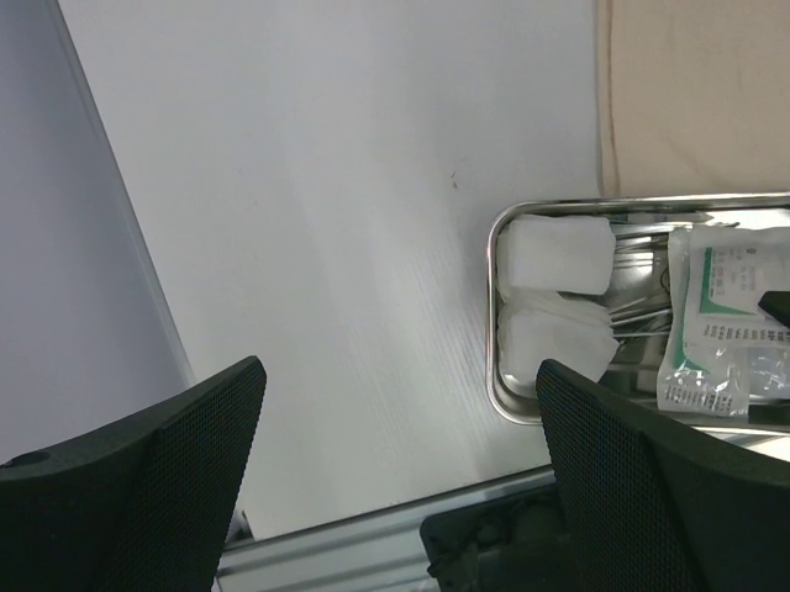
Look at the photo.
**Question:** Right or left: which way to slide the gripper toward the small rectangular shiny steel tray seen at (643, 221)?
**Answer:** right

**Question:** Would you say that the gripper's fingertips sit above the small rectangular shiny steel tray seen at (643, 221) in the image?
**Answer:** no

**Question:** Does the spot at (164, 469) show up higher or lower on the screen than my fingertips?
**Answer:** lower

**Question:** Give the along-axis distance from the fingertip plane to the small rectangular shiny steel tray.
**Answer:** around 19 centimeters

